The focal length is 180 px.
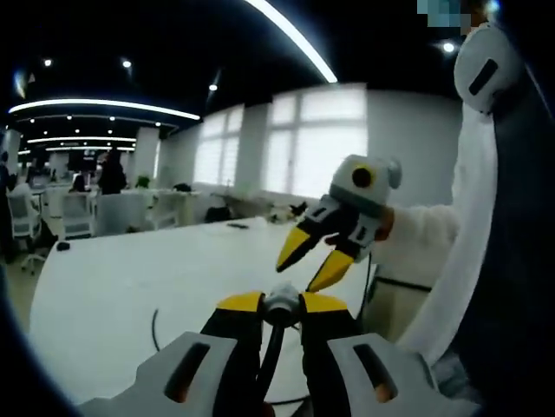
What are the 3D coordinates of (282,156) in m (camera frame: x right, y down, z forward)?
(0.032, -0.825, 2.804)

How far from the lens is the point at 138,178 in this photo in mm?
2729

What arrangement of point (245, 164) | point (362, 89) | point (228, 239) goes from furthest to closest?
point (245, 164)
point (362, 89)
point (228, 239)

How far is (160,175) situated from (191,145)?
7.659ft

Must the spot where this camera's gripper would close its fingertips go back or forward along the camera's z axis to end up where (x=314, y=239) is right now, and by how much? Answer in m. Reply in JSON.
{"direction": "forward", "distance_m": 0.072}

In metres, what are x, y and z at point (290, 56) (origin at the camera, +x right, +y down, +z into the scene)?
(0.150, -2.320, 2.084)

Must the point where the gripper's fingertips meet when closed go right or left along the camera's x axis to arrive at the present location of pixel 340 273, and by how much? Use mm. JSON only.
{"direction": "right", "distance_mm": 51}

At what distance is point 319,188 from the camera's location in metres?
2.498

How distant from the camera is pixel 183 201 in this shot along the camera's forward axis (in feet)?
8.682

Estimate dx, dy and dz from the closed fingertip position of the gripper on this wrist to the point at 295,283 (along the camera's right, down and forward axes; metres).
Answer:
(0.054, 0.225, 0.545)

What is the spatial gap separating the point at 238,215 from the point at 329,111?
2.064m

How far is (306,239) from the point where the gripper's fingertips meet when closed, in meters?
0.073

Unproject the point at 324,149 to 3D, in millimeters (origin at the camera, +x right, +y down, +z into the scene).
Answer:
(621, -829, 2415)

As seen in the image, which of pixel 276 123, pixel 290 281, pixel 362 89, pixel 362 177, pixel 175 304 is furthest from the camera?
pixel 276 123

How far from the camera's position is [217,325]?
6.4cm

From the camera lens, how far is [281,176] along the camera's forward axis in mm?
2832

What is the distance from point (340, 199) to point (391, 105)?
2.509m

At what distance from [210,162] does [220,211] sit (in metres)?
2.620

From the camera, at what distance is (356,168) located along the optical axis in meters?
0.199

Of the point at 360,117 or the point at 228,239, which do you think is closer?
the point at 228,239

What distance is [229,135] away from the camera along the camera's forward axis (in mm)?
3456

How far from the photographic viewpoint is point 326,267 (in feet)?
0.517

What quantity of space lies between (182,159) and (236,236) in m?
4.542

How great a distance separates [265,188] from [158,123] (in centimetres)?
409.5

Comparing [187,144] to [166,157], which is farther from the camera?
[166,157]

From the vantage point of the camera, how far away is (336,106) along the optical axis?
2.256m

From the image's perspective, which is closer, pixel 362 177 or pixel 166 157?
pixel 362 177
